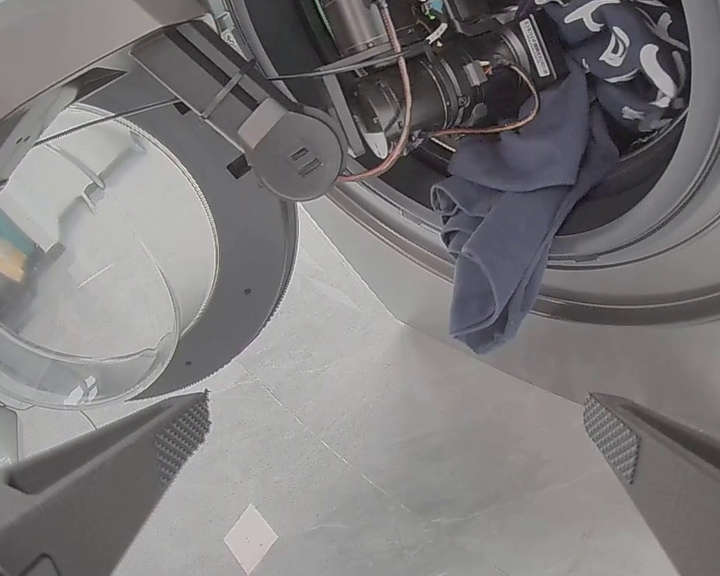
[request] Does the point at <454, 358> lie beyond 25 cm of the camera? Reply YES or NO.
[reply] YES
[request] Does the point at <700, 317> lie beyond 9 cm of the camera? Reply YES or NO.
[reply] YES
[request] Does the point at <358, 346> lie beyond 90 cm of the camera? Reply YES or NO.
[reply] NO
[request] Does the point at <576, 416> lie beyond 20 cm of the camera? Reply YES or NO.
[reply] YES
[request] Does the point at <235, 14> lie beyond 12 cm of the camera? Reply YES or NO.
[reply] YES
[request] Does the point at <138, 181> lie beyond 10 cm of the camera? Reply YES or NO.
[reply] YES
